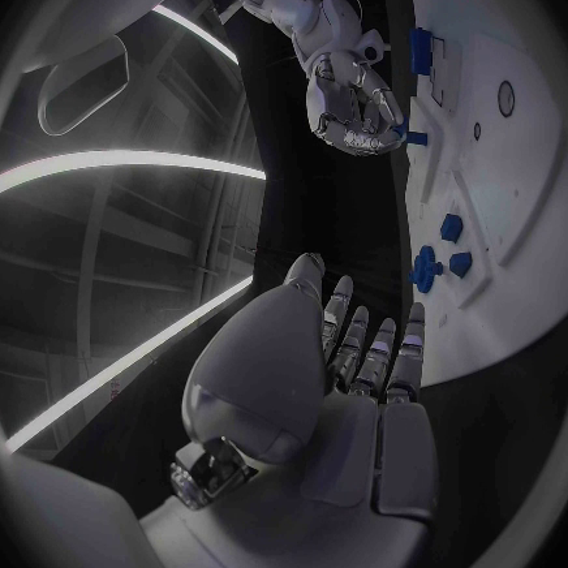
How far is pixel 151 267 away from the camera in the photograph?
6.118 ft

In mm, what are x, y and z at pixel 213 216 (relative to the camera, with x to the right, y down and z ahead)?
(-954, -714, 2176)

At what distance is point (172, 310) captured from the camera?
223.2cm

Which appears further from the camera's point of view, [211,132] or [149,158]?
[211,132]

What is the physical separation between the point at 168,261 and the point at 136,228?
569mm

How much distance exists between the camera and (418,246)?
0.907 ft

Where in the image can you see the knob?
(426,270)

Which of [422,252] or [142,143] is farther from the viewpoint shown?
[142,143]

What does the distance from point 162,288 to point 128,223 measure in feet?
2.680

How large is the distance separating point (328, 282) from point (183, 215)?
82.27 inches

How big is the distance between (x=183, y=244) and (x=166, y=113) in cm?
145.3

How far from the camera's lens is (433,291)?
8.02 inches

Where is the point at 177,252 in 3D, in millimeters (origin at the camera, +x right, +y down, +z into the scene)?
(-1449, -338, 2130)

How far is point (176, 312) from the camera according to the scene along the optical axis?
2294mm

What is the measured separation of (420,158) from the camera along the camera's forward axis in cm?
21.6

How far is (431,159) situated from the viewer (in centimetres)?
17.9

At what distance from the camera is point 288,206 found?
1.427 m

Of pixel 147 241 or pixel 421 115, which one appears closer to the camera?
pixel 421 115
